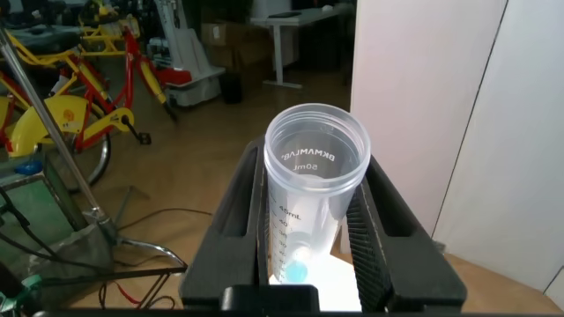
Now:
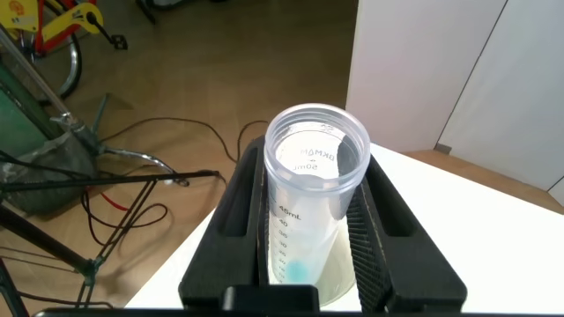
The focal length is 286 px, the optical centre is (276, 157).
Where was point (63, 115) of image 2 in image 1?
[94, 209]
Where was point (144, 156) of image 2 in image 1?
[157, 247]
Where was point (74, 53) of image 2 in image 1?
[105, 148]
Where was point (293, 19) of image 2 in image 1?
hidden
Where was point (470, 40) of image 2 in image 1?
[442, 155]
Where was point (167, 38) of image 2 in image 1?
[186, 135]
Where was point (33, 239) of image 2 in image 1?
out of view
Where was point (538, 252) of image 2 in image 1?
out of view
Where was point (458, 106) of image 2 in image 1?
[443, 207]
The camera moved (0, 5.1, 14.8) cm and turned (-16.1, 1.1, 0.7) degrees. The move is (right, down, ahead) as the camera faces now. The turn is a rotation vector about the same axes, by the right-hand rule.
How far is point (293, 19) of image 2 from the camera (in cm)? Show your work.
In image 1: hidden, so can't triangulate
Estimated depth ~ 216.5 cm
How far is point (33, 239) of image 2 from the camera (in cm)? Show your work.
In image 1: out of view, so can't triangulate
Estimated depth ~ 72.9 cm
